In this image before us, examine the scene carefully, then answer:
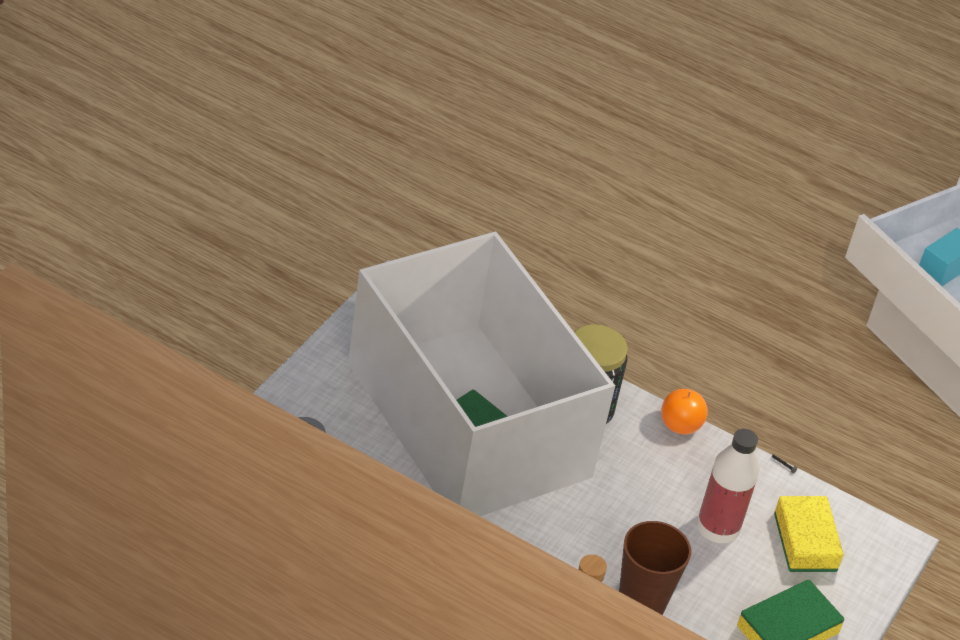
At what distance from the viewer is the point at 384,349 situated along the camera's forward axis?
276.0 centimetres

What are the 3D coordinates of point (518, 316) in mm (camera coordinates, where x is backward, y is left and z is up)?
(-2843, -50, 5)

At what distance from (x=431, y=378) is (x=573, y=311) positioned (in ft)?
4.345

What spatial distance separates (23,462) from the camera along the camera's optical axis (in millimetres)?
2306

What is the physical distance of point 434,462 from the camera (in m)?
2.715

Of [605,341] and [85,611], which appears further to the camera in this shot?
[605,341]

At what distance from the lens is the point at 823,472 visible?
12.296 ft

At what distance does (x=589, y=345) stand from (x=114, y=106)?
5.603 feet

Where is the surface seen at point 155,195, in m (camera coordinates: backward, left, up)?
(-4.037, 0.600, 0.230)

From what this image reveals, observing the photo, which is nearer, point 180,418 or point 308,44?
point 180,418

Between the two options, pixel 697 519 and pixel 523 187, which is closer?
pixel 697 519

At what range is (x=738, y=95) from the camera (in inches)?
176.38

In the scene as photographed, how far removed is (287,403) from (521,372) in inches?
12.27

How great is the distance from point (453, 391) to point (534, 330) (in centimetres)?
14.2

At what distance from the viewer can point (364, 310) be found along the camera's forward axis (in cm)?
278.4

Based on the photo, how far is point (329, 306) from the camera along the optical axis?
3886 mm

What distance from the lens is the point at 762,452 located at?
286.1 cm
